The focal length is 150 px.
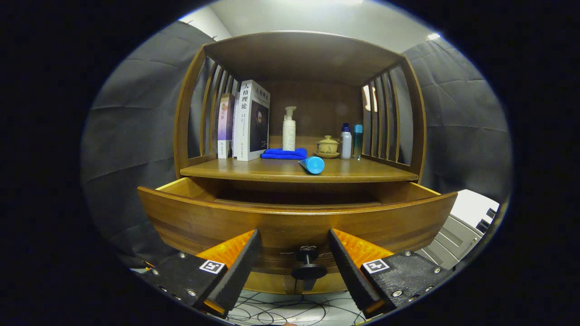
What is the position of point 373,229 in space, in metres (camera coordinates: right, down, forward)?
(0.091, 0.080, 0.139)

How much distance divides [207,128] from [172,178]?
0.626 m

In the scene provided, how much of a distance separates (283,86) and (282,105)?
103 millimetres

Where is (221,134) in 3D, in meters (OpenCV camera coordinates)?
(-0.223, -0.121, 0.406)

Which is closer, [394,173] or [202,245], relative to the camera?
[202,245]

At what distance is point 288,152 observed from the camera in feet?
1.465

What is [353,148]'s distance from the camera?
1.700 ft

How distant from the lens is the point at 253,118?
0.392 metres

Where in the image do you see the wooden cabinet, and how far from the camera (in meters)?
(185, 112), 0.238 meters

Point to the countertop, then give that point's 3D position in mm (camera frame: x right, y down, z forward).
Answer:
(272, 171), at (-40, 6, 275)

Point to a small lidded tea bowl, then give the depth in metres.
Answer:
(327, 146), 0.469 metres

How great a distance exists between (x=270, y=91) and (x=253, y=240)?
0.615 meters

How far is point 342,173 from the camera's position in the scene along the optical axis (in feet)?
0.902

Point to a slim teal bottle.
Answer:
(358, 140)

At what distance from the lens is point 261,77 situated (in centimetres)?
48.5

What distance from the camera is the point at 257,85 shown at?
377 mm

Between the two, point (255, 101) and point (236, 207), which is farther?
point (255, 101)

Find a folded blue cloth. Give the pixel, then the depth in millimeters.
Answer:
(282, 154), 445 millimeters

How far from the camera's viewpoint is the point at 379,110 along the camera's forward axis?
15.83 inches

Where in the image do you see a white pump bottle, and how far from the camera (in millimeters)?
(289,129), 472 millimeters

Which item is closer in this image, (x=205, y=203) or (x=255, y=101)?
(x=205, y=203)

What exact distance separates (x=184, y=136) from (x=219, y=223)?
246mm

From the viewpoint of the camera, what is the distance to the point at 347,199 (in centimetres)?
41.6
